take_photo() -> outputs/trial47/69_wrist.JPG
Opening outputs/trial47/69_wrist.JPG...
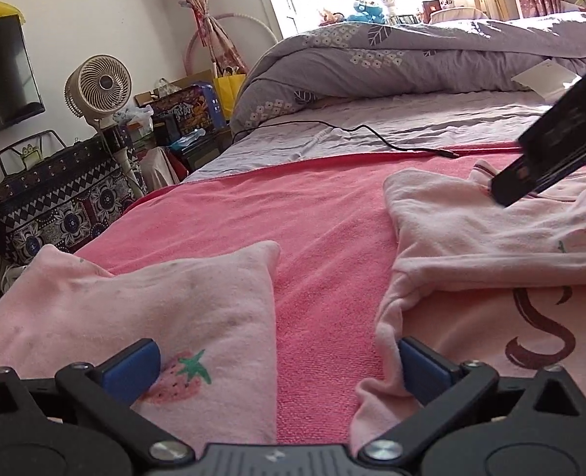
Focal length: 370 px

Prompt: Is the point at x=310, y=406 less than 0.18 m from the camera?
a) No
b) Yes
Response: b)

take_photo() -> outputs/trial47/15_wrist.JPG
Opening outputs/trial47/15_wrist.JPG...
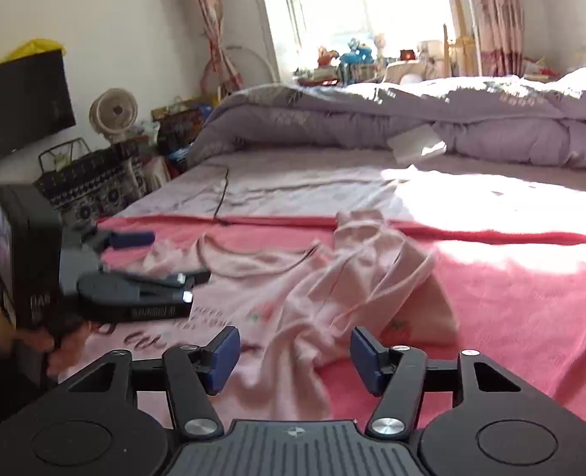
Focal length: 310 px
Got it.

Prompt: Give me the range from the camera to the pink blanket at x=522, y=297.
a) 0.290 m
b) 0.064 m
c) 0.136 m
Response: a)

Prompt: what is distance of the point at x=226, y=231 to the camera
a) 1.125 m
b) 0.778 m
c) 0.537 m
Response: c)

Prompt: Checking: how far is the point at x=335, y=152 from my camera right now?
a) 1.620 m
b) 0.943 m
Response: b)

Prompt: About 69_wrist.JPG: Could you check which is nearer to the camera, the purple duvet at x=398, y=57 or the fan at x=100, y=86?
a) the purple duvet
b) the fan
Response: a)

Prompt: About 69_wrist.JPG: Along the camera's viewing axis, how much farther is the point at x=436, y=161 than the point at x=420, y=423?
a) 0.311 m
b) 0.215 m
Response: a)

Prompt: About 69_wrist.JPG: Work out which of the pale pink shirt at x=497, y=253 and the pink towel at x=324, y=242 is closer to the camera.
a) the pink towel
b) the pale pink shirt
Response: b)

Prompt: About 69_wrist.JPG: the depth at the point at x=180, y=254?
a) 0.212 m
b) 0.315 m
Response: b)

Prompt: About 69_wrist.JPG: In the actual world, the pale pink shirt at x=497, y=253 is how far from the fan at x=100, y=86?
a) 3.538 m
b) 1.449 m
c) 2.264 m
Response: b)

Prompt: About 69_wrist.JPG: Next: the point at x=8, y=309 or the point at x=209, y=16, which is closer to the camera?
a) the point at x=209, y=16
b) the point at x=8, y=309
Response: b)

